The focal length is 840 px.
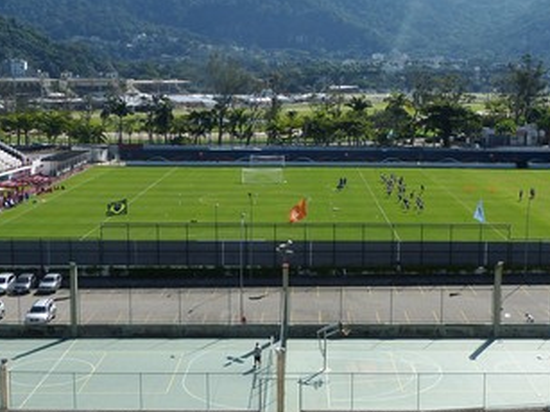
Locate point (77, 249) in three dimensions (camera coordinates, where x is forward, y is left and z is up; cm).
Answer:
(4018, 927, -206)

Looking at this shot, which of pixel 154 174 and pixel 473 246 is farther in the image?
pixel 154 174

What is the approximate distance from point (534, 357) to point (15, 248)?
81.5ft

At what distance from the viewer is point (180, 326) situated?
28943mm

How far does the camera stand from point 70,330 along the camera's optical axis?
1138 inches

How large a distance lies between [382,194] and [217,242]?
29.0 m

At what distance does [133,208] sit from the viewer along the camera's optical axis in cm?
5942

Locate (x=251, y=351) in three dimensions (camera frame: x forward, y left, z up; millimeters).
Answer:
(27399, 739, -4705)

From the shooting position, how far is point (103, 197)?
64516mm

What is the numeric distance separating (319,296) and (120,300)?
8.74 metres

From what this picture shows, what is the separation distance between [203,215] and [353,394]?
33.2m

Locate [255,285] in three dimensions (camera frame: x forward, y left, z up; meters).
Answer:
(39.70, 0.91, -3.73)

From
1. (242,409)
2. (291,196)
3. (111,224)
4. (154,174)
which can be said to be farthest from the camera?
(154,174)

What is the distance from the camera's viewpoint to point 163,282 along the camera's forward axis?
40.3m

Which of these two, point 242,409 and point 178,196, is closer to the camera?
point 242,409

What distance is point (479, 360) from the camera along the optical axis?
86.8 ft

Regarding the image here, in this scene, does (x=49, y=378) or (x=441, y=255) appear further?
(x=441, y=255)

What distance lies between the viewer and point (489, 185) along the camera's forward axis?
72.3 metres

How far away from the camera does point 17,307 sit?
119 feet

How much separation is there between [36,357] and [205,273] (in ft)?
46.7

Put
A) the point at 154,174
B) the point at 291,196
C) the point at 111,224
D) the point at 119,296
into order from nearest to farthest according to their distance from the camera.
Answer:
the point at 119,296
the point at 111,224
the point at 291,196
the point at 154,174

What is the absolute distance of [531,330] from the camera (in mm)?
28453

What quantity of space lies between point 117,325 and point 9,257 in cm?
1356
